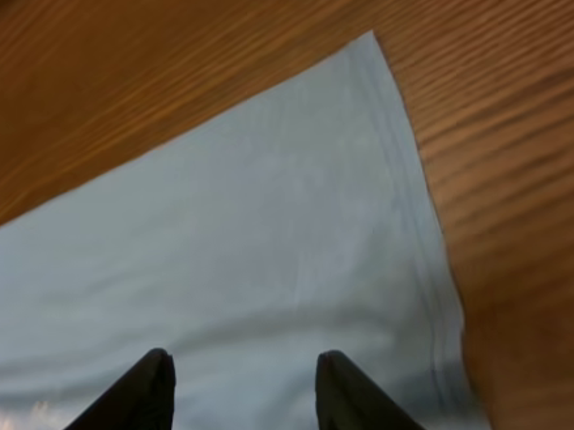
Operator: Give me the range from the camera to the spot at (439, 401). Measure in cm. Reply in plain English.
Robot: That's 21.0cm.
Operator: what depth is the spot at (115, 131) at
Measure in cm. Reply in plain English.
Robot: 27.9cm from the camera.
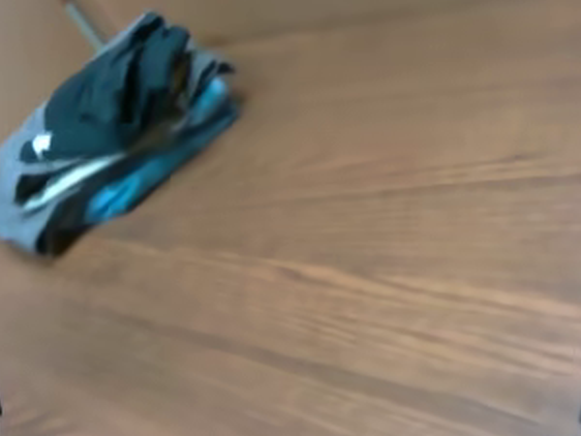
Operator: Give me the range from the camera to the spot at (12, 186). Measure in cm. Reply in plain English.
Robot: That's 64.6cm.
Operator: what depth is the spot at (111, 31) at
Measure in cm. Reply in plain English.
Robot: 102.6cm from the camera.
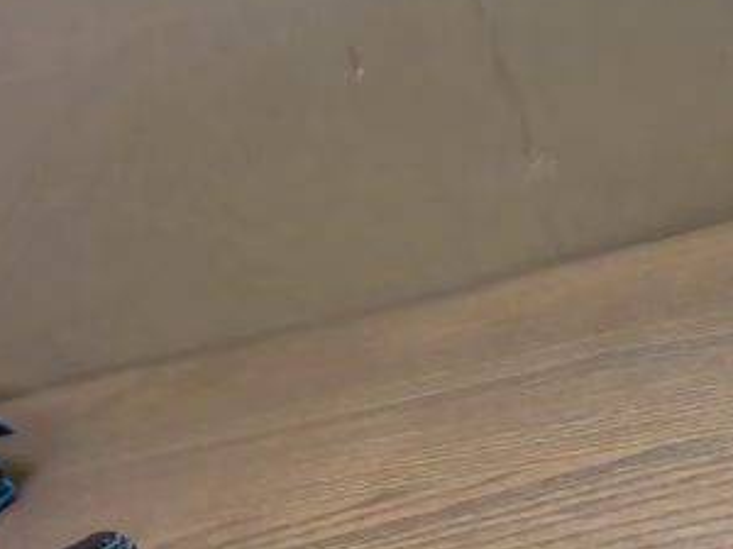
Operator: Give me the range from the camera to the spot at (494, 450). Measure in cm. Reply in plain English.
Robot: That's 44.4cm.
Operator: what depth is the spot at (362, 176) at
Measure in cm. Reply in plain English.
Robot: 64.4cm from the camera.
